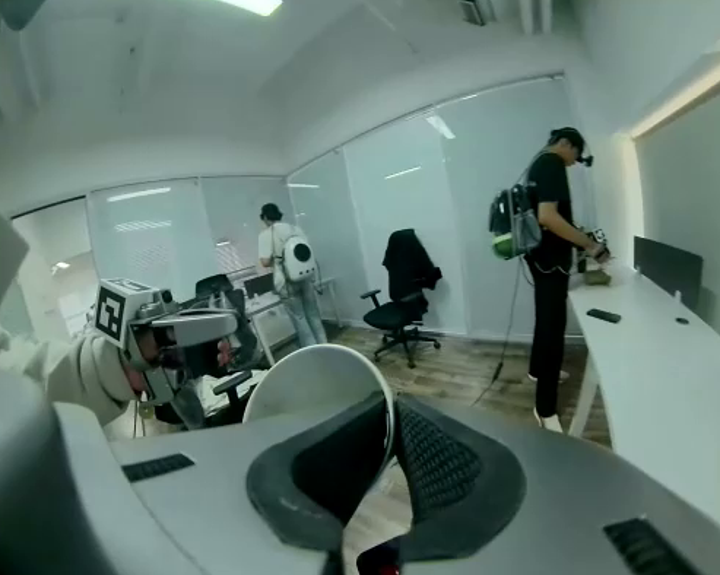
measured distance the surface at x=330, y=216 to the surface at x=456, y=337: 2.12 m
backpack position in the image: x=514, y=224
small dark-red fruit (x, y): no small dark-red fruit in view
